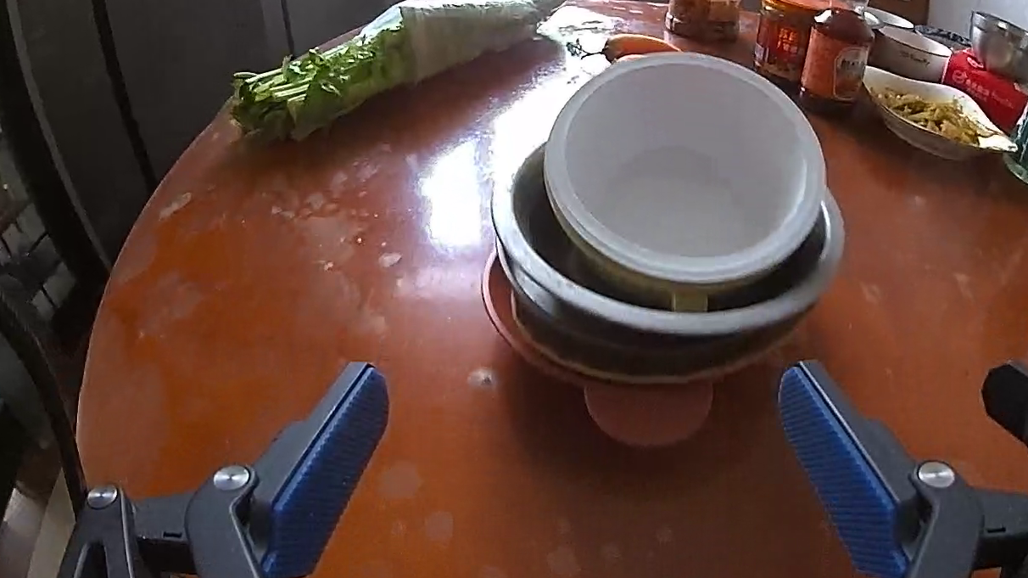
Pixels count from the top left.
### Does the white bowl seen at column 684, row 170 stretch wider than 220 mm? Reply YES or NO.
NO

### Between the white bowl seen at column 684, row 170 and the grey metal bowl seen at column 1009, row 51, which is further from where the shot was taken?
the grey metal bowl

